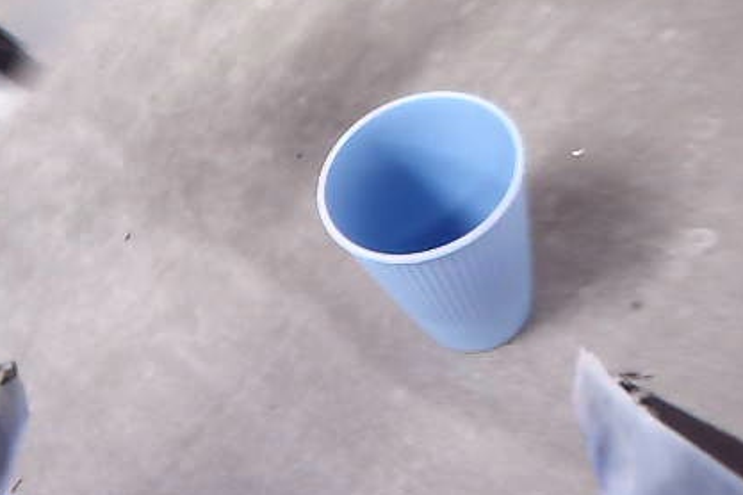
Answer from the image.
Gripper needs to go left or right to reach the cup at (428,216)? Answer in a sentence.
Pretty sure it's right.
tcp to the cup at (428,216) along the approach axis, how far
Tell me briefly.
Roughly 24.1 cm.
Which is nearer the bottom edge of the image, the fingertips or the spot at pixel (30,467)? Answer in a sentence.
The spot at pixel (30,467) is closer to the bottom edge than the fingertips.
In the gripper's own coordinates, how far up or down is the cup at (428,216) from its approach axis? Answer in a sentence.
The gripper should go 5.8 cm down.
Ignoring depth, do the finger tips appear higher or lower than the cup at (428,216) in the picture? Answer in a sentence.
In the picture, the finger tips appear lower than the cup at (428,216).
